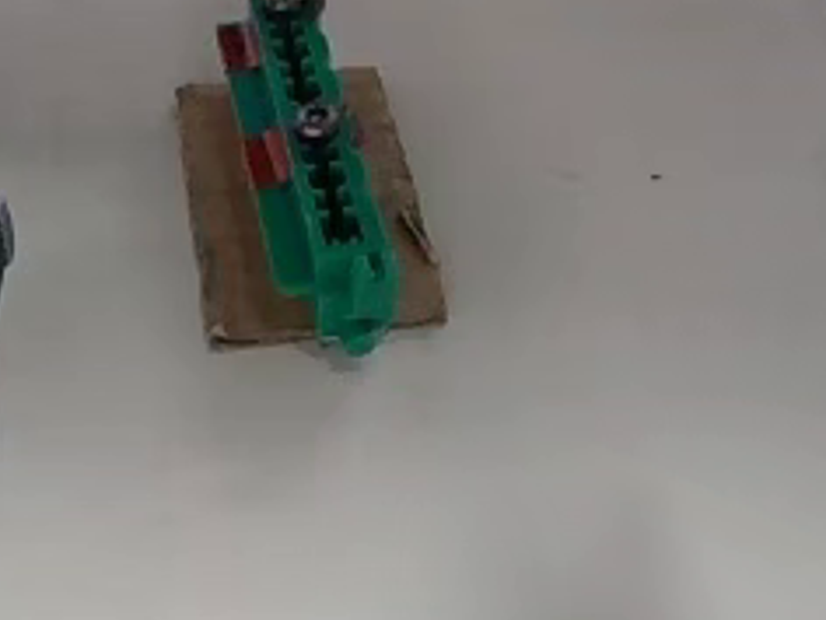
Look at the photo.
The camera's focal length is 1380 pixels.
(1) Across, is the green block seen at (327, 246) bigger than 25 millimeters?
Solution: no
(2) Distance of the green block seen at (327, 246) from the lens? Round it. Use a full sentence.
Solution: Seen from the camera, the green block seen at (327, 246) lies at a depth of 15 centimeters.
